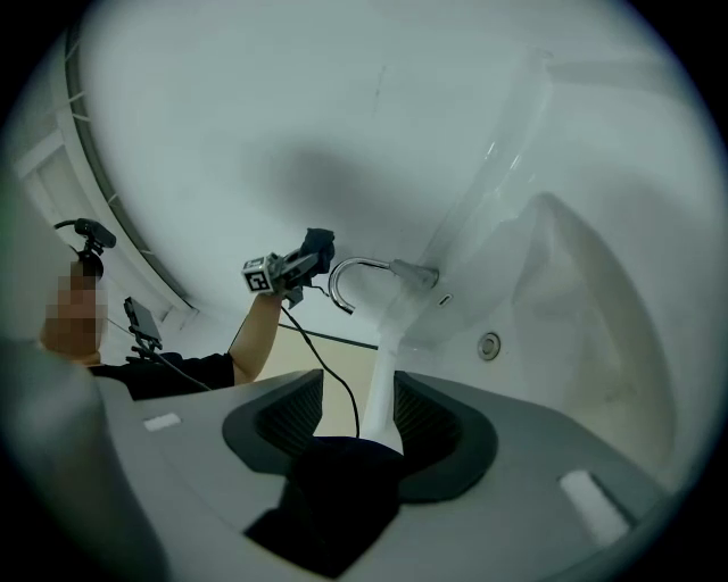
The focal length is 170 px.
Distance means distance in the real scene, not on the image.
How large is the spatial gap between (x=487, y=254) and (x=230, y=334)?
1882 millimetres

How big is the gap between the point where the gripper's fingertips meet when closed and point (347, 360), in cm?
104.0

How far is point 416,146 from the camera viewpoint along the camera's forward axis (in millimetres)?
253

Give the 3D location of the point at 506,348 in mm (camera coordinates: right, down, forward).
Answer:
(303, 127, 282)

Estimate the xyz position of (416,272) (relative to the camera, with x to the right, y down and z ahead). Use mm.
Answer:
(128, -35, 382)

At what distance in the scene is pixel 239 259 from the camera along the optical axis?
648 millimetres

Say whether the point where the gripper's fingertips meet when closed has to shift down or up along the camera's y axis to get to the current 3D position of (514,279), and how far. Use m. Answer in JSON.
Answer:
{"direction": "up", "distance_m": 0.069}

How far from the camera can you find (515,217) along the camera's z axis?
19.8 centimetres

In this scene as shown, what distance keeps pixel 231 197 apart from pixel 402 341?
0.742 metres

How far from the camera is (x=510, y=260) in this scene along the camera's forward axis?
0.251 m

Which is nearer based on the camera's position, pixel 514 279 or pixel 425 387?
pixel 425 387

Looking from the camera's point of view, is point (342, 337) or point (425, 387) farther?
point (342, 337)

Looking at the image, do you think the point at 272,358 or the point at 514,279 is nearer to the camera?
the point at 514,279

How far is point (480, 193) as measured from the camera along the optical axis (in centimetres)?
26.5

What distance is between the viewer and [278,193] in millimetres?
387

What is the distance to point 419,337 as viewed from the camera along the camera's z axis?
1.766 feet

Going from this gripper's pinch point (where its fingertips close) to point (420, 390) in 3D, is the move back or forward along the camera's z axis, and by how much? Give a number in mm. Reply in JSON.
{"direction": "back", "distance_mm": 38}

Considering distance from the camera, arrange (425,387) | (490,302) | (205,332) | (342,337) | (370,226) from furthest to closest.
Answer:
(205,332)
(342,337)
(370,226)
(490,302)
(425,387)

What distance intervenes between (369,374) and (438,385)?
3.455 feet

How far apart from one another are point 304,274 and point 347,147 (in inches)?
11.56

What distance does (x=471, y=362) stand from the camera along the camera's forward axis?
0.368 meters

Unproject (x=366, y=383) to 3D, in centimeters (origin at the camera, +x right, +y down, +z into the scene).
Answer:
(3.7, 59.0, 97.0)

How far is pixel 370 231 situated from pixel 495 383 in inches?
18.16

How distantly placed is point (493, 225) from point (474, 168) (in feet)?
0.401

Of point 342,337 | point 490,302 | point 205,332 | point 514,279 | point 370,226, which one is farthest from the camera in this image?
point 205,332

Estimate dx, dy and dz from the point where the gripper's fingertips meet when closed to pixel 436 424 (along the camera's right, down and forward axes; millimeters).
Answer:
(38, 4, -50)

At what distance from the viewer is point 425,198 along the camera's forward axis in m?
0.329
